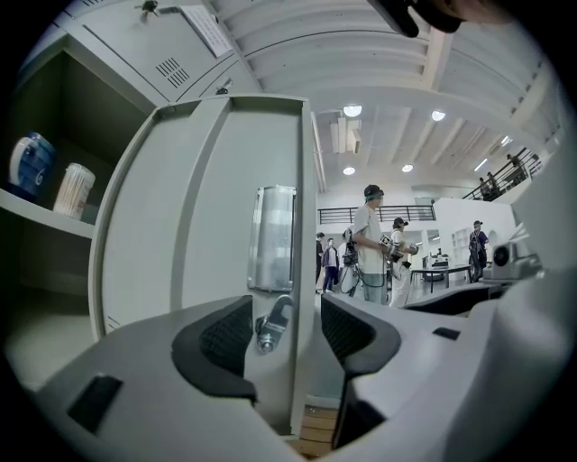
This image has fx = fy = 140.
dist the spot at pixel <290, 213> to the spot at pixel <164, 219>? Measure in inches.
around 4.8 inches
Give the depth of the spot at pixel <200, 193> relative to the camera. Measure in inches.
around 4.6 inches
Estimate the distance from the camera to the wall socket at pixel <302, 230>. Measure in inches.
not in frame
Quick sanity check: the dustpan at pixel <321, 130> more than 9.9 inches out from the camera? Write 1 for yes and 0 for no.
not in view
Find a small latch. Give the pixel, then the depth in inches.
<270, 324>, 3.7 inches
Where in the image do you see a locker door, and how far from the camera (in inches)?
<208, 208>, 4.5 inches
